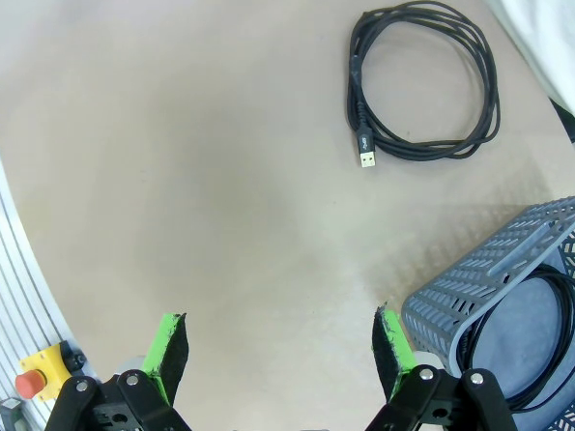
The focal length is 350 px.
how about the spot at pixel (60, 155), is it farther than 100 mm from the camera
Yes
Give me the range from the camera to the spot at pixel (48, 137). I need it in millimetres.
309
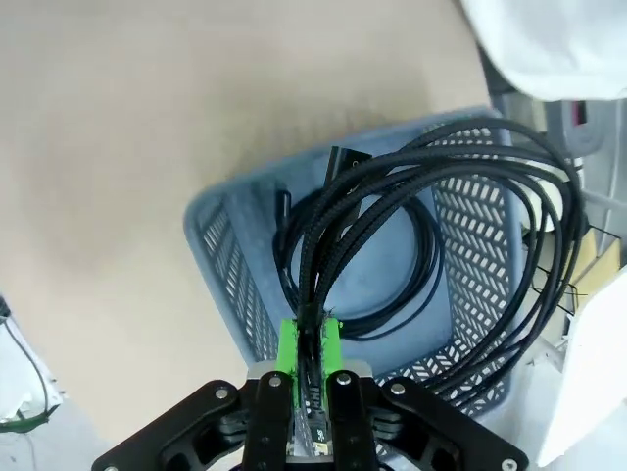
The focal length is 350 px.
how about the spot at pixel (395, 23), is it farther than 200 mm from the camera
Yes
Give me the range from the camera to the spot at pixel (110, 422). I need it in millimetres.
373
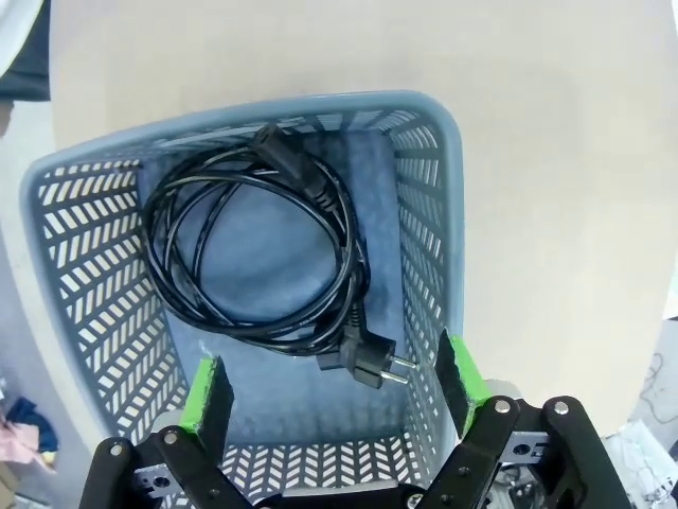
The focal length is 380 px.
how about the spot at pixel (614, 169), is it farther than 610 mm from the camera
No
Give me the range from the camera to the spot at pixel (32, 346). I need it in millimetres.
1396
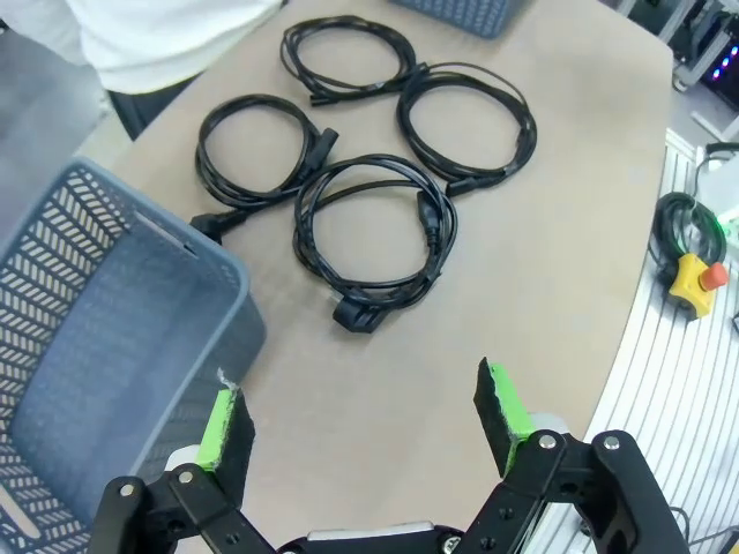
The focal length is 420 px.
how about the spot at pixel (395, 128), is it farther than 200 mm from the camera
Yes
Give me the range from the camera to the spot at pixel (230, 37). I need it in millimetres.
482
